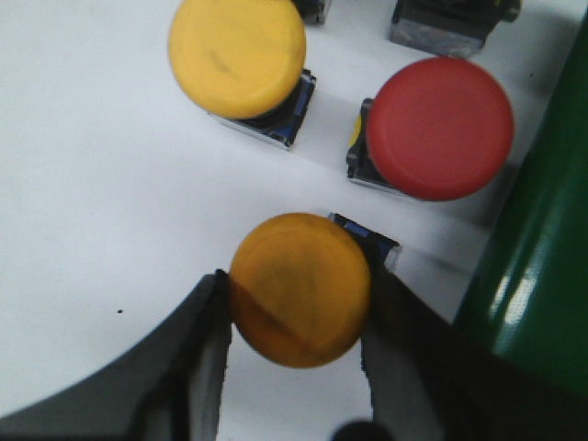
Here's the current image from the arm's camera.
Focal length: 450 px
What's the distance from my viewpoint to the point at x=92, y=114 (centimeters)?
approx. 20.3 centimeters
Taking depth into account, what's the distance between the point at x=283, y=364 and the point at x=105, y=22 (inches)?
approx. 6.7 inches
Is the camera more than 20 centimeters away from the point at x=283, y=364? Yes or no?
no
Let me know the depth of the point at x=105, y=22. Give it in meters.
approx. 0.203 meters
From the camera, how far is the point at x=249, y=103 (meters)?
approx. 0.124 meters
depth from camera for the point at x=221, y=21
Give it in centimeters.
approx. 12.3 centimeters
